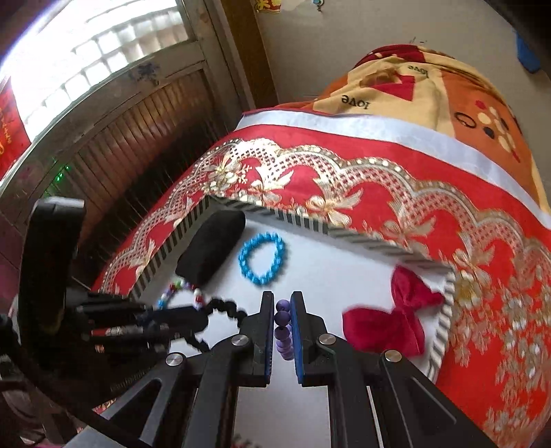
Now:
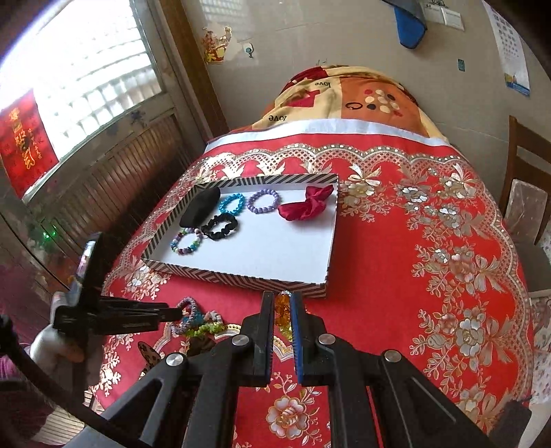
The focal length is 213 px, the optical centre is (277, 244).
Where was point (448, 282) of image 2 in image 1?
out of view
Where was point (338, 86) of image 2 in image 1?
[439, 80]
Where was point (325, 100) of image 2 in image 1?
[430, 97]
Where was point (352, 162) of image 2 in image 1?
[462, 226]
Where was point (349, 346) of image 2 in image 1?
on the gripper
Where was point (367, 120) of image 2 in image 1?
[488, 156]
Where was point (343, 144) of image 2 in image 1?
[455, 188]
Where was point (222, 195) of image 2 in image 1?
[249, 226]
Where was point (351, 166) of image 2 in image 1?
[460, 233]
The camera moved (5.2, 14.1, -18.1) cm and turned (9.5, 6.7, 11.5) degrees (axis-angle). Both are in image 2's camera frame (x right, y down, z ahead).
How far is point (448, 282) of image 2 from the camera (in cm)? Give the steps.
Match in image 1: out of view, so can't triangulate
Estimated depth ~ 21.1 cm
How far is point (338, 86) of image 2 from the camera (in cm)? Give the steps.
Match in image 1: (439, 80)
Lens distortion: too large to triangulate
Estimated depth ~ 53.5 cm
